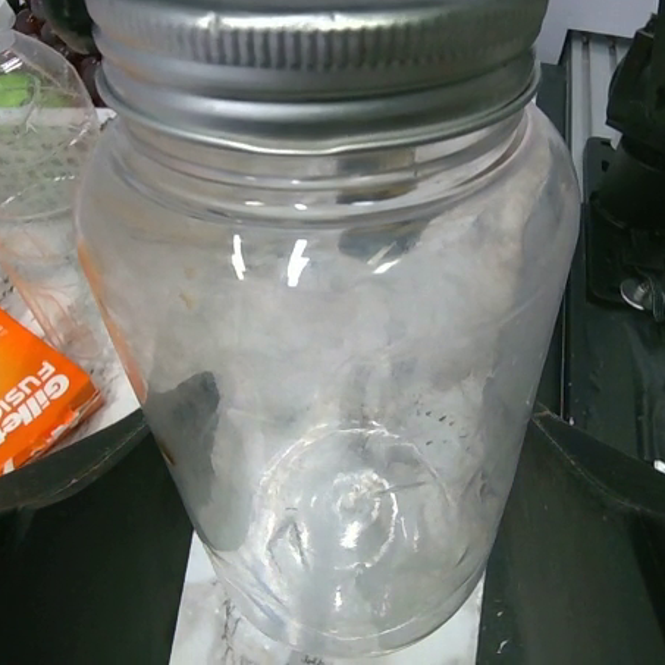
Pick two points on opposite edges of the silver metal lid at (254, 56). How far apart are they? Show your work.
Physical span ≈ 4.5 cm
Endpoints: (104, 56), (533, 56)
Apparent span = 533 - 104 = 429 px
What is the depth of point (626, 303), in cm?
38.9
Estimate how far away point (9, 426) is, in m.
0.28
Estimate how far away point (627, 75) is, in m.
0.35
